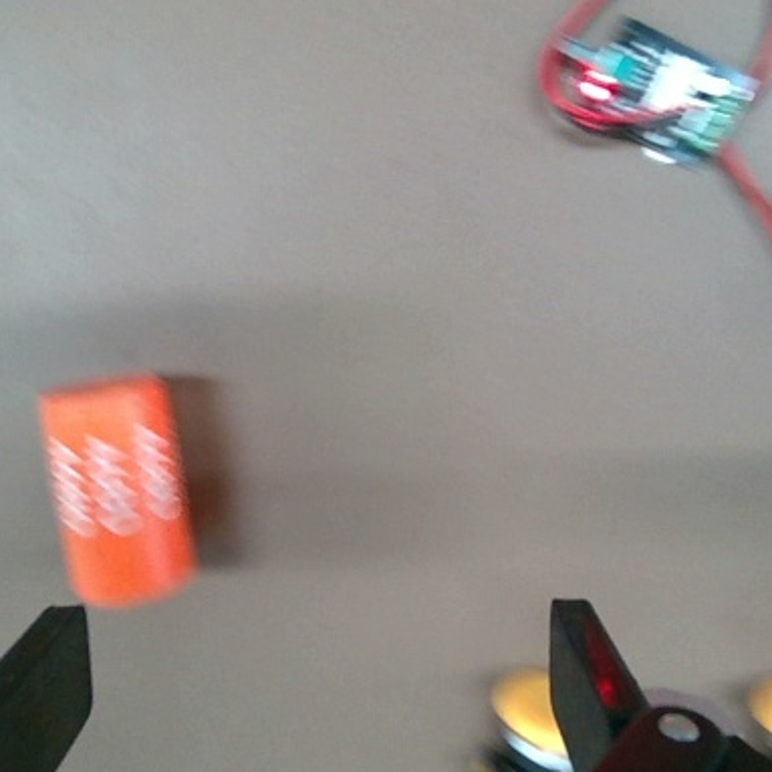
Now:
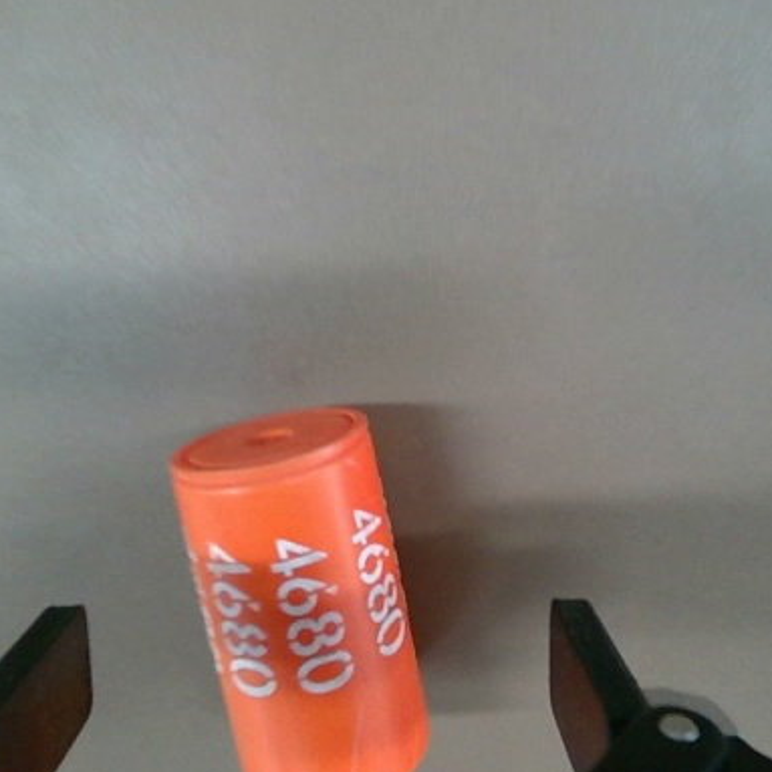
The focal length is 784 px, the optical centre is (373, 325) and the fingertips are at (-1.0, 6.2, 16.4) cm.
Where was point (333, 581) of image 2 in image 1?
[132, 471]
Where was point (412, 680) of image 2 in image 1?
[183, 539]
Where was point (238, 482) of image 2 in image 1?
[78, 407]
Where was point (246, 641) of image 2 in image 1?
[77, 501]
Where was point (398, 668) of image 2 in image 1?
[172, 529]
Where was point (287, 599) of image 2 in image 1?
[102, 479]
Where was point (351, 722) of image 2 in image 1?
[139, 555]
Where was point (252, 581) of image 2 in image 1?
[82, 466]
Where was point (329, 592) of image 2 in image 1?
[129, 477]
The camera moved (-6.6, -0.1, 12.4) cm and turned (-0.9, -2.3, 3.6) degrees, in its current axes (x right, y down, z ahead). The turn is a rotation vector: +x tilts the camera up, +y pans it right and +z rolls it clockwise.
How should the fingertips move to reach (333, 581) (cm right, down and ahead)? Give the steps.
Same point in image 1: (132, 471)
Lens distortion: small
With the camera's turn undone = (132, 471) rotated by (0.9, 2.3, -3.6) degrees = (176, 470)
Shift in x = 176 − 333 = -157 px
Pixels from centre = 176 − 373 = -197 px
Depth = (focal length × move right − pixels from centre × move ahead) / shift = (784 × (-6.6) − (-197) × 12.4) / (-157) = (-5174.4 − (-2442.8)) / (-157) = -2731.6 / (-157) = 17.4 cm
Right of the camera = (x − centre x) × depth / focal length = (333 − 373) × 17.4 / 784 = -0.9 cm
Down from the camera = (y − centre y) × depth / focal length = (581 − 325) × 17.4 / 784 = 5.7 cm
From the fingertips = (right, down, depth) − fingertips = (-0.9, 5.7, 17.4) − (-1.0, 6.2, 16.4) = (0.1, -0.5, 1.0) cm
If I closed now, would that point be between the fingertips? maybe
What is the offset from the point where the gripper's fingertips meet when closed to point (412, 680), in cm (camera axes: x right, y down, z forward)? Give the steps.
Same point in image 1: (183, 539)
Lens distortion: small
With the camera's turn undone = (183, 539) rotated by (0.9, 2.3, -3.6) degrees = (230, 534)
Shift in x = 230 − 412 = -182 px
Pixels from centre = 230 − 373 = -143 px
Depth = (focal length × move right − pixels from centre × move ahead) / shift = (784 × (-6.6) − (-143) × 12.4) / (-182) = (-5174.4 − (-1773.2)) / (-182) = -3401.2 / (-182) = 18.7 cm
Right of the camera = (x − centre x) × depth / focal length = (412 − 373) × 18.7 / 784 = 0.9 cm
Down from the camera = (y − centre y) × depth / focal length = (680 − 325) × 18.7 / 784 = 8.5 cm
From the fingertips = (right, down, depth) − fingertips = (0.9, 8.5, 18.7) − (-1.0, 6.2, 16.4) = (1.9, 2.3, 2.3) cm
If I closed now, would that point be between the fingertips? no
